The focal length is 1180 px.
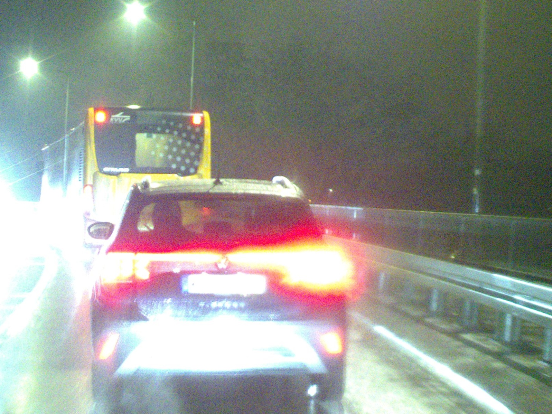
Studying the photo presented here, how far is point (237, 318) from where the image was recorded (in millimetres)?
7052

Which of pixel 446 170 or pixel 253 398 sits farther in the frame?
pixel 446 170

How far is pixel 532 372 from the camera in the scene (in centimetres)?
916

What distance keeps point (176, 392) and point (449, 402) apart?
227 cm

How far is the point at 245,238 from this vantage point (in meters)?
7.03

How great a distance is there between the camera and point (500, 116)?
70.5ft

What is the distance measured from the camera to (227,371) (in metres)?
6.95

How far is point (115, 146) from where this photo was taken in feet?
73.2

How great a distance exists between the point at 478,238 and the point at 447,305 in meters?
8.04

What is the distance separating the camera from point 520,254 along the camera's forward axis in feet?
61.8

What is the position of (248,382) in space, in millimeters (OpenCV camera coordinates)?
(-165, 1030, 6980)

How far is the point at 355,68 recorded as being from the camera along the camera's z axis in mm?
52869

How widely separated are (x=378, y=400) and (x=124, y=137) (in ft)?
52.2

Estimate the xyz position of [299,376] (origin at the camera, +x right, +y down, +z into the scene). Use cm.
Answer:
(14, 100, 701)

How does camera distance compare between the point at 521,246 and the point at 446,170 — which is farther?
the point at 446,170

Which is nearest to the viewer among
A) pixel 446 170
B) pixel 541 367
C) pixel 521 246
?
pixel 541 367

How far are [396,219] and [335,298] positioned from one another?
62.7 ft

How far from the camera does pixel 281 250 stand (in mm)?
7046

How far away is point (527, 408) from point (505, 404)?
193 millimetres

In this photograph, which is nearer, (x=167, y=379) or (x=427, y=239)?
(x=167, y=379)

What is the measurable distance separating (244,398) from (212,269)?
0.78 m

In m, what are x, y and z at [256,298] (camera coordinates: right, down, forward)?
(-0.11, 0.54, 7.00)

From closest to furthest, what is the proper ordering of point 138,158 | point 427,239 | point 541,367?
point 541,367, point 138,158, point 427,239
